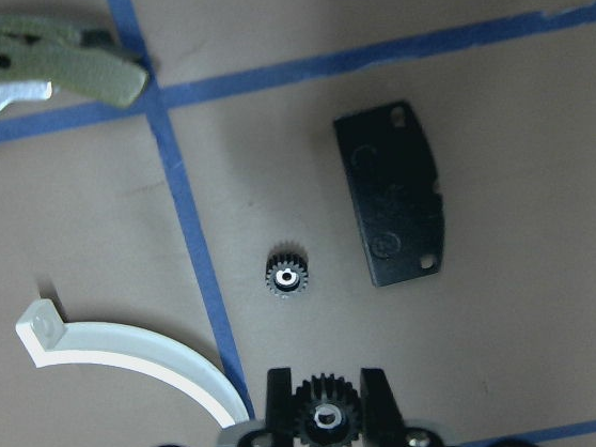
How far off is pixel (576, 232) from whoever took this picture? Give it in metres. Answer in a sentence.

Pixel (576, 232) sits 0.253 metres from the camera.

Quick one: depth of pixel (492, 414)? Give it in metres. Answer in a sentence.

The depth of pixel (492, 414) is 0.297 metres.

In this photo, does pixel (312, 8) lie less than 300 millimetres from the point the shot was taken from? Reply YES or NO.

YES

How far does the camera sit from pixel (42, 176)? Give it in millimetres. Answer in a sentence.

The camera is separated from pixel (42, 176) by 230 millimetres.

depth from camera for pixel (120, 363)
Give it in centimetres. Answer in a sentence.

The range from the camera to pixel (120, 363) is 24.6 centimetres.

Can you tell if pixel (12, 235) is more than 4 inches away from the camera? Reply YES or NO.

YES

